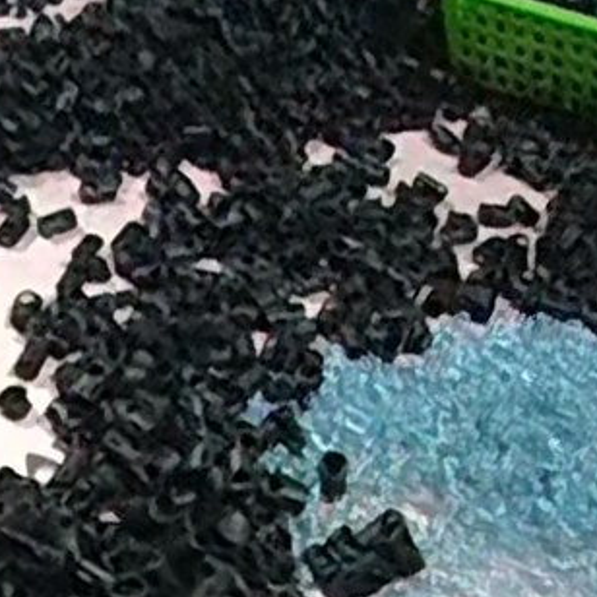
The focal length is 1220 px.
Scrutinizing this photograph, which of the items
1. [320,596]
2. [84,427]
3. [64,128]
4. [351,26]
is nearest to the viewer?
[320,596]

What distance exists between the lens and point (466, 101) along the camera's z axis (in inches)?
29.48

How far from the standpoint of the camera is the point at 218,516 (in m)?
0.444

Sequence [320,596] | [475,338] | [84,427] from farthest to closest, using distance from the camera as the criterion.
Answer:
[475,338]
[84,427]
[320,596]

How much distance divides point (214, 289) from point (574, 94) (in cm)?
26.6

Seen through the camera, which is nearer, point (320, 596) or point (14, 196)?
point (320, 596)

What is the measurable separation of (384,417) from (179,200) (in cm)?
19.4

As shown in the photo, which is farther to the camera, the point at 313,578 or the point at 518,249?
the point at 518,249

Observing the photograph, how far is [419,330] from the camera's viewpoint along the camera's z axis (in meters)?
0.563

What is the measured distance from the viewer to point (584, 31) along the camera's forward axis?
0.682m

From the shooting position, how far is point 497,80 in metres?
0.744

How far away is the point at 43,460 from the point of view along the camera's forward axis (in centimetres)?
49.6

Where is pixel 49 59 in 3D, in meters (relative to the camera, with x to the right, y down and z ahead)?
(-0.142, -0.137, 0.712)

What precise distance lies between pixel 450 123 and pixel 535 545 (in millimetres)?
347

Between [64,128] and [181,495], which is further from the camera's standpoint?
[64,128]

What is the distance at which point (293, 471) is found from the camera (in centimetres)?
46.8

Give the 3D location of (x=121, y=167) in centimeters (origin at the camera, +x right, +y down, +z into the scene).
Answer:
(-9.6, -7.1, 67.4)

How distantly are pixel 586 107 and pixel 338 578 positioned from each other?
379 mm

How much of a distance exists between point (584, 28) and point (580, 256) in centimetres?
15.2

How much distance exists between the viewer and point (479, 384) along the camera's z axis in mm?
512

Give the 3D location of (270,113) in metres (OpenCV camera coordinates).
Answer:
(-0.016, -0.107, 0.707)

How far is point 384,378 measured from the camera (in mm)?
525

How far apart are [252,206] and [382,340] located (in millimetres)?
117
